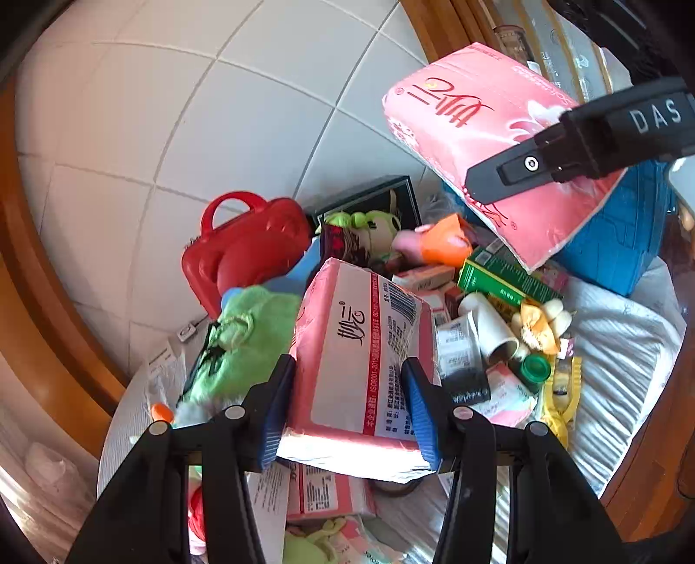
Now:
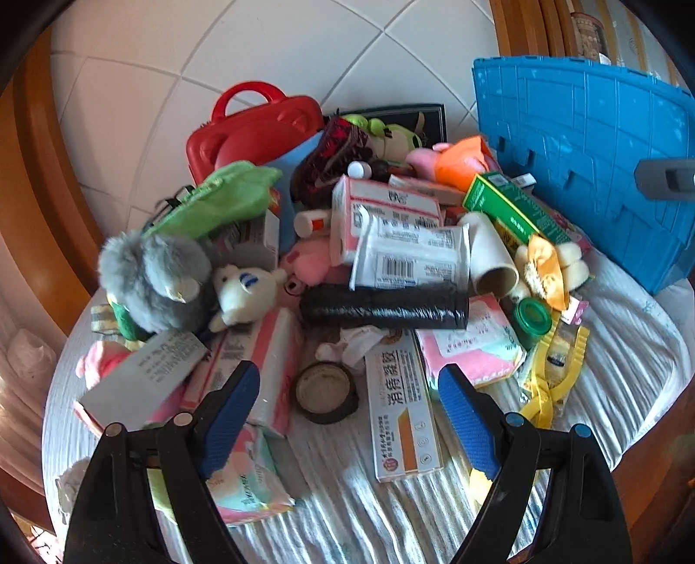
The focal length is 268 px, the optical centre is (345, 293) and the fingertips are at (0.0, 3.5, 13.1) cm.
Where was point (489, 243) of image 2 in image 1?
[490, 322]
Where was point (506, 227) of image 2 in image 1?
[498, 298]
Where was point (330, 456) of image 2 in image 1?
[417, 516]
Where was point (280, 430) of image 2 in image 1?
[373, 512]
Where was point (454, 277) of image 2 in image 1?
[471, 360]
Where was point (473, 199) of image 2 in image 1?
[465, 280]
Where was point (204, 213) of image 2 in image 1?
[254, 360]
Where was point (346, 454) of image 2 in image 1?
[428, 511]
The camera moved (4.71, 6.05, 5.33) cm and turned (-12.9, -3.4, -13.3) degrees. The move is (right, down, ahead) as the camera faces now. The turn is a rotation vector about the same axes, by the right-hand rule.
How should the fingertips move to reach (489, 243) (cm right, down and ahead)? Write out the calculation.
Same point in image 1: (490, 322)
Lens distortion: too large to triangulate
Depth ≈ 22.6 cm
Right of the camera ≈ 13.7 cm
Down from the camera ≈ -4.8 cm
Offset = (right, down, depth) − fingertips = (13.7, -4.8, 22.6) − (0.0, 3.5, 13.1) = (13.7, -8.3, 9.5) cm
Between the fingers? no
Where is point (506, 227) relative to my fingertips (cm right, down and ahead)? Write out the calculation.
Same point in image 1: (498, 298)
Lens distortion: too large to triangulate
Depth ≈ 25.7 cm
Right of the camera ≈ 18.2 cm
Down from the camera ≈ -7.4 cm
Offset = (right, down, depth) − fingertips = (18.2, -7.4, 25.7) − (0.0, 3.5, 13.1) = (18.2, -10.9, 12.6) cm
Between the fingers? no
